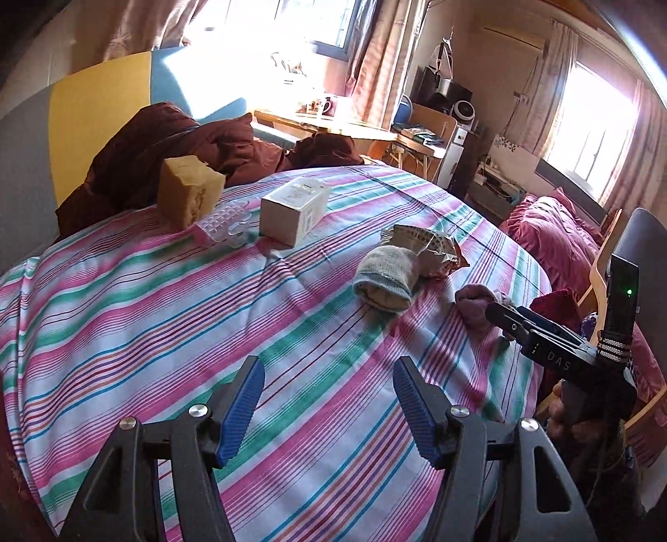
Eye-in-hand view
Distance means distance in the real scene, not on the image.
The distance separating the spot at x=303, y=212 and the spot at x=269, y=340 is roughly 5.8 inches.
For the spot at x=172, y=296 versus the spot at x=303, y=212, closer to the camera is the spot at x=172, y=296.
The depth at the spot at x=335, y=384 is 7.3 inches.
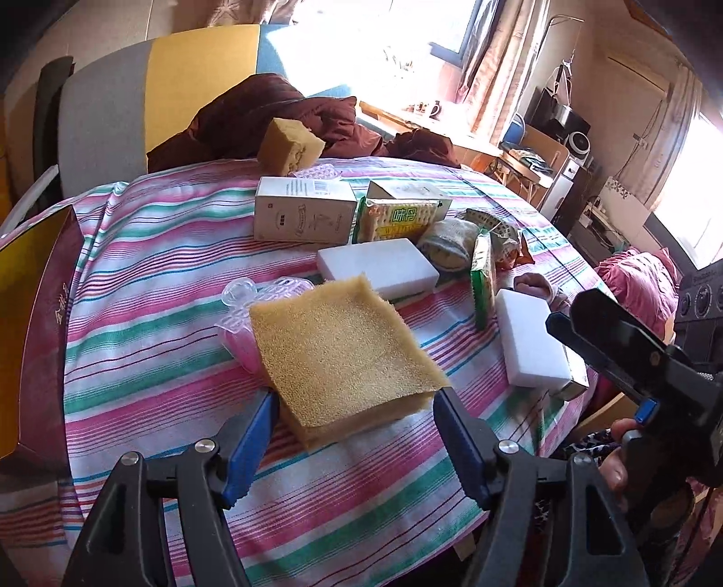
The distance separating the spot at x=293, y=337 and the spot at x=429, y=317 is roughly 5.8 inches.
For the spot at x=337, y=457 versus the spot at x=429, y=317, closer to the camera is the spot at x=337, y=457.
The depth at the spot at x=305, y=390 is 4.3 inches.
